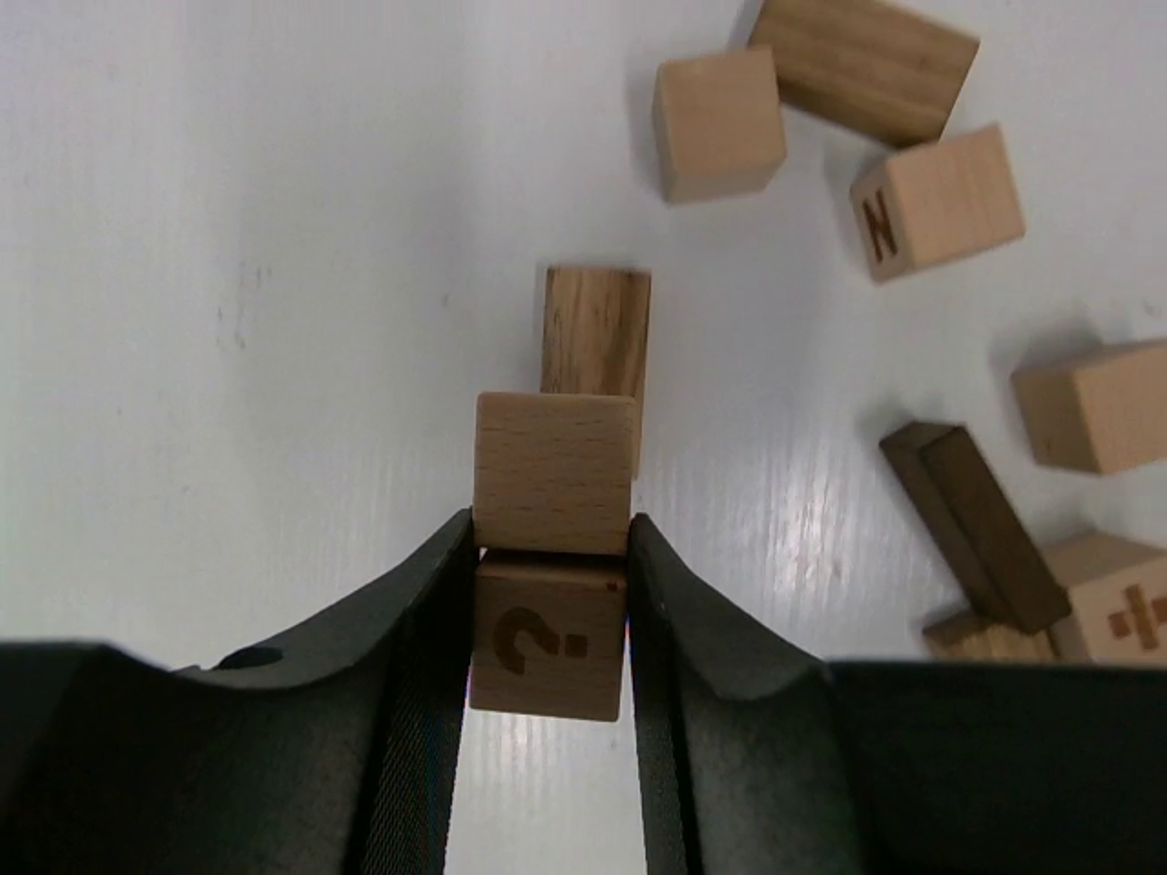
Set the gripper width for the plain cube seen at (715, 110): how wide is it?
a. 1 cm
b. 3 cm
b
I'd like the distance from the camera to the slanted tan block seen at (938, 205).
a. 9 cm
b. 18 cm
b
Which one is more in the foreground, the question-mark block seen at (549, 611) or the plain cube seen at (715, 110)?
a. the question-mark block
b. the plain cube
a
